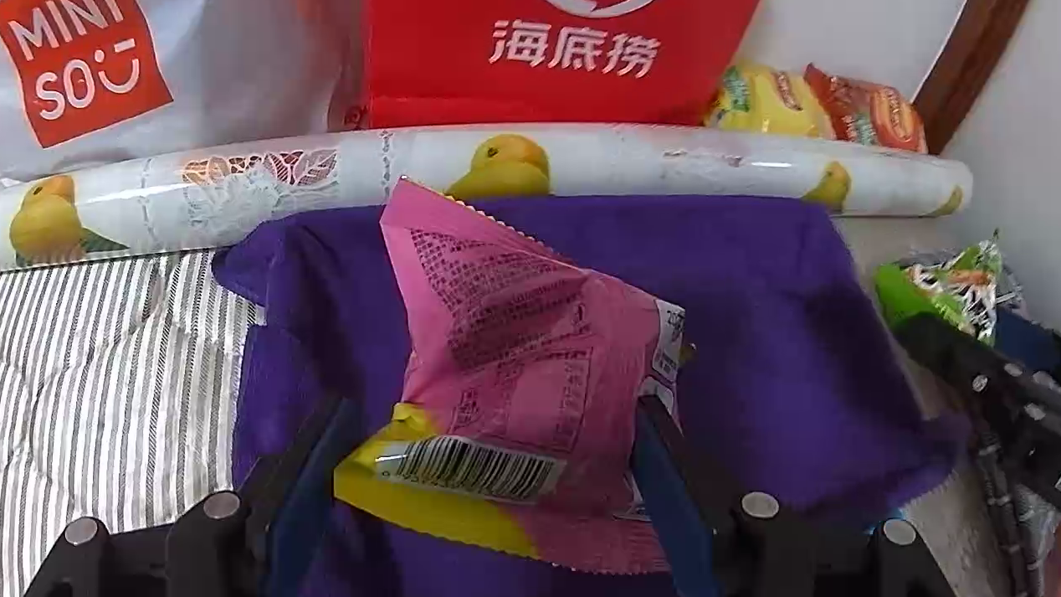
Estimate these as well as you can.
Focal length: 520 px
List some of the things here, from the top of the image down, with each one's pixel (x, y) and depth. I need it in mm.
1. yellow snack bag: [750, 97]; 350 mm
2. red snack bag: [861, 111]; 402 mm

